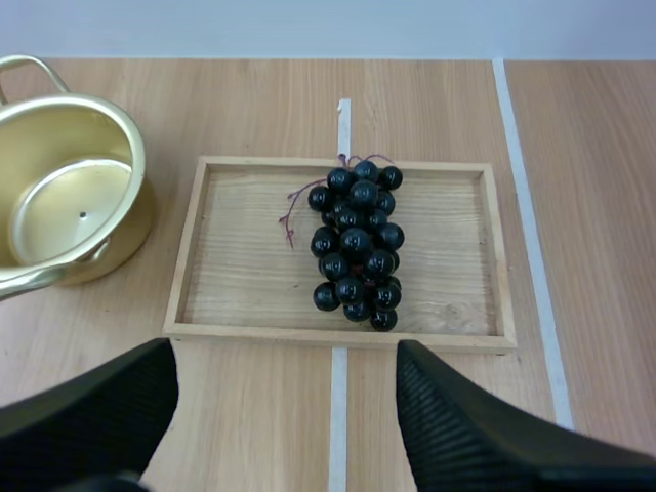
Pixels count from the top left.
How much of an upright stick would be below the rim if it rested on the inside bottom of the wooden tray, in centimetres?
1.6 cm.

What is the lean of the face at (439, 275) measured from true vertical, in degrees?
90°.

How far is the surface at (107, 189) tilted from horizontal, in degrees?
4°.

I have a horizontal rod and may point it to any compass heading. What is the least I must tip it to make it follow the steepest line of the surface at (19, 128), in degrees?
83°.

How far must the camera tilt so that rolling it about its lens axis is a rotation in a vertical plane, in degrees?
67°.

